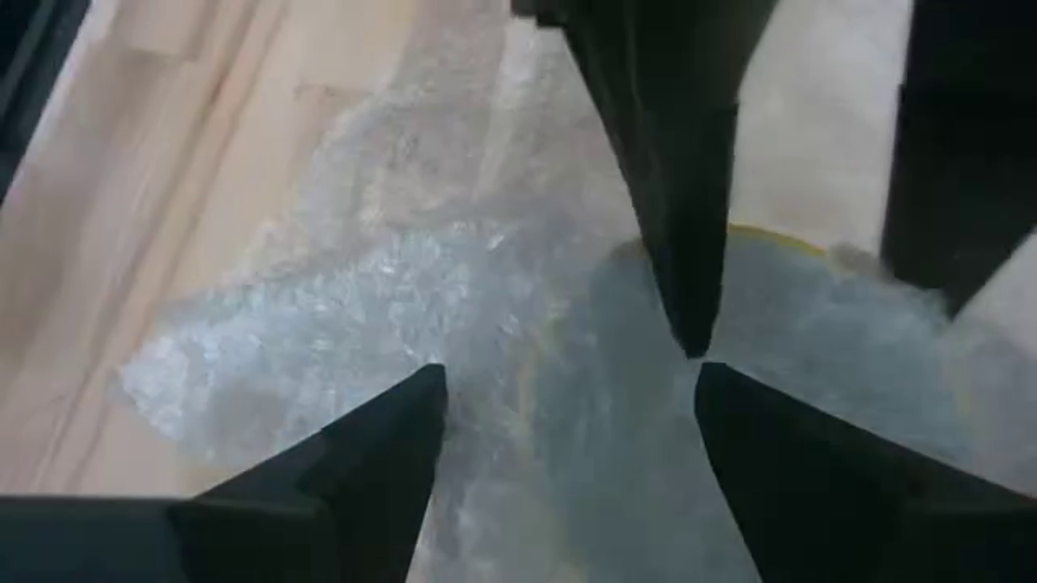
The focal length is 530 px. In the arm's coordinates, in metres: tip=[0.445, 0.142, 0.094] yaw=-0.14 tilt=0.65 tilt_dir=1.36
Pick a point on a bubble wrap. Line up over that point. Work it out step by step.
Bubble wrap: at (456, 258)
Spot straight below the gripper: (534, 412)
Gap right in the picture ≈ -0.032 m
Gap up in the picture ≈ 0.060 m
Picture right, in the arm's axes = (cos(yaw), sin(yaw)) = (cos(-0.14), sin(-0.14)) = (0.990, -0.140)
Picture up, in the arm's axes = (-sin(yaw), cos(yaw)) = (0.140, 0.990)
Move = gap right * picture right + gap up * picture up = -0.032 * (0.990, -0.140) + 0.060 * (0.140, 0.990) = (-0.023, 0.064) m
Goal = tip + move = (0.445, 0.142) + (-0.023, 0.064) = (0.422, 0.206) m
Distance to move = sqrt((-0.023)^2 + 0.064^2) = 0.068 m
Lined up already (within 0.02 m)? 0.068 >= 0.02, so no
